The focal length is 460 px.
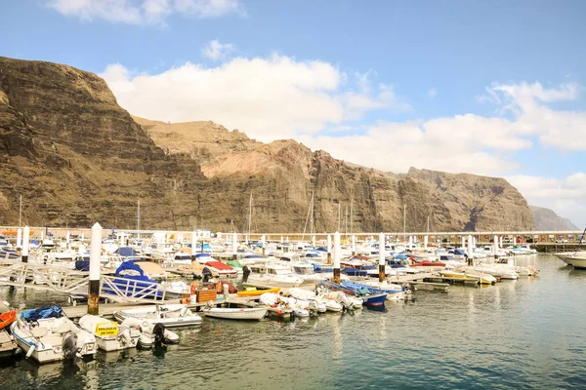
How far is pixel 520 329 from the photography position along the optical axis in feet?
110

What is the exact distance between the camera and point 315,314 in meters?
36.8

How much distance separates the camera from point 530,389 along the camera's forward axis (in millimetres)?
21406

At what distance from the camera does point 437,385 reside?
71.9ft

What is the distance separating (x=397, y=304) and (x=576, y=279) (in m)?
39.9

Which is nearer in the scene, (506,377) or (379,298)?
(506,377)

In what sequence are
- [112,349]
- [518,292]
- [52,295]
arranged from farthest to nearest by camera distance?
[518,292] > [52,295] > [112,349]

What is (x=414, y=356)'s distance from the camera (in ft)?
86.6

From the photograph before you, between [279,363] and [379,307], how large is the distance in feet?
59.5

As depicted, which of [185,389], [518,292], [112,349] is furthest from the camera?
[518,292]

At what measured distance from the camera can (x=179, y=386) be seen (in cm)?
2112

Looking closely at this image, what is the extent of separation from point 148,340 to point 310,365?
9375 mm

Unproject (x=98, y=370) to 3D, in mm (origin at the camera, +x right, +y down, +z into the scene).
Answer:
(-9690, 8767, 22734)

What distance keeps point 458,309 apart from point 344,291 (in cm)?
1039

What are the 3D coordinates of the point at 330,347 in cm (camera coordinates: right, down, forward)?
(230, 934, 2794)

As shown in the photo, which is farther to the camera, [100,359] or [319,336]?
[319,336]

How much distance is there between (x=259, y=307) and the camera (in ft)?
118

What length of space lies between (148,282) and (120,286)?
2.20m

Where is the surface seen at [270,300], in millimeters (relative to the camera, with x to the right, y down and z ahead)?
(-1845, 8519, 36750)

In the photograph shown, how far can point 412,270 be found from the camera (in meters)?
62.8

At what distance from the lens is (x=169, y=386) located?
69.2ft

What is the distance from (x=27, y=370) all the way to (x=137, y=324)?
647cm

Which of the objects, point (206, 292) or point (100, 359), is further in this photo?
point (206, 292)
